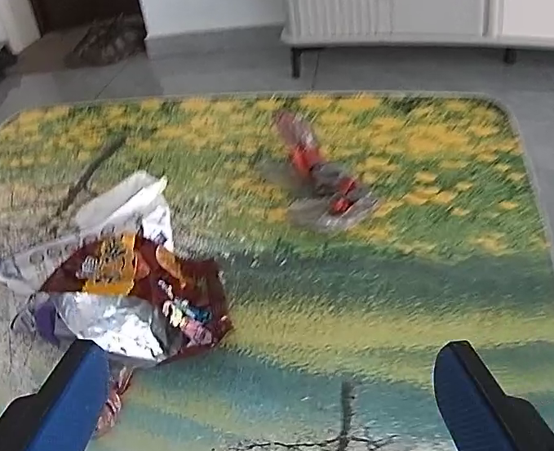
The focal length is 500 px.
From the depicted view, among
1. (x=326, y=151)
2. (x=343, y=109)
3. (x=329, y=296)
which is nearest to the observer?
(x=329, y=296)

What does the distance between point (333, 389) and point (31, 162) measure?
403mm

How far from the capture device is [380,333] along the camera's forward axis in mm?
276

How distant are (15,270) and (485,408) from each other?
1.087ft

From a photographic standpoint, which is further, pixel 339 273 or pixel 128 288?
pixel 339 273

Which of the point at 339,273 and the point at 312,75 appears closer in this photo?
the point at 339,273

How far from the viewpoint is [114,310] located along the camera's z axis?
0.831 ft

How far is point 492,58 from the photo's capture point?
1.568m

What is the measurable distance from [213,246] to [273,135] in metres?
0.148

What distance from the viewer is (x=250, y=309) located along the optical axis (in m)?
0.303

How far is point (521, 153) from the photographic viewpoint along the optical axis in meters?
0.388

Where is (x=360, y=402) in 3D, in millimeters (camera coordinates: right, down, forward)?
(43, 91, 246)

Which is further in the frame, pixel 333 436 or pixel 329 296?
pixel 329 296

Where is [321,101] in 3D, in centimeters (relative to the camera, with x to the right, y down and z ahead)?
(4.5, -12.4, 49.6)

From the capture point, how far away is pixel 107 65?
6.294 feet

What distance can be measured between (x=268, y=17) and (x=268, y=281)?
1.630 m

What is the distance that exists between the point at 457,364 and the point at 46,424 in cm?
8.3

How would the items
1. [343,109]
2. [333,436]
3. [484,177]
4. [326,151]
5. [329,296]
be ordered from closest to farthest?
[333,436] < [329,296] < [484,177] < [326,151] < [343,109]

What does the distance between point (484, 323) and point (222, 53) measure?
1727 millimetres

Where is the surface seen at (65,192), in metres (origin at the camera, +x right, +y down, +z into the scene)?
(-0.193, -0.030, 0.432)

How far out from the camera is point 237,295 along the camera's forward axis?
1.030 ft

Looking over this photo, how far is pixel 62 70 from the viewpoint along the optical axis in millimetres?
2003

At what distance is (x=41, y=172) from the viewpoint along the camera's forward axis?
466mm
